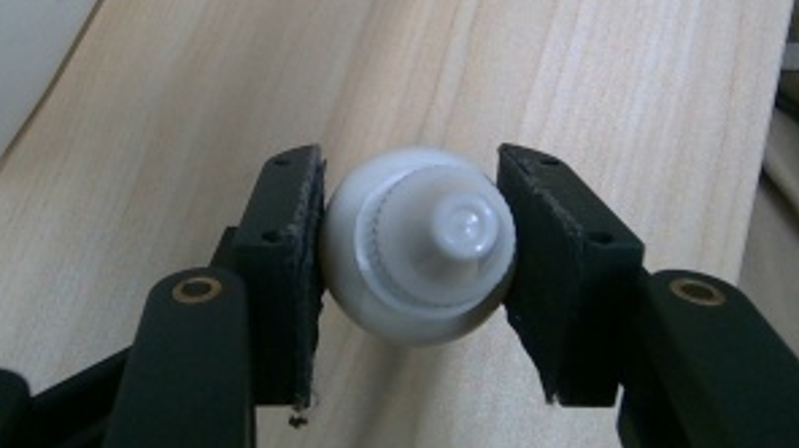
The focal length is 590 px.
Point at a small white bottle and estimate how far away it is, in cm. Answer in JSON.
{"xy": [417, 246], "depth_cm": 7.9}
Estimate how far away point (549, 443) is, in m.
0.133
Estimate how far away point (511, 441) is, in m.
0.133
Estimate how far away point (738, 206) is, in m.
0.145
